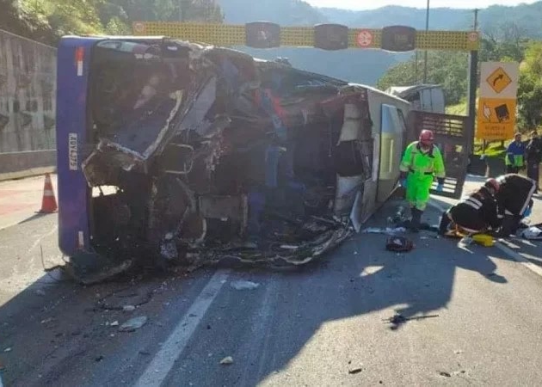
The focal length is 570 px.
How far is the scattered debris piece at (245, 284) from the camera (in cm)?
529.9
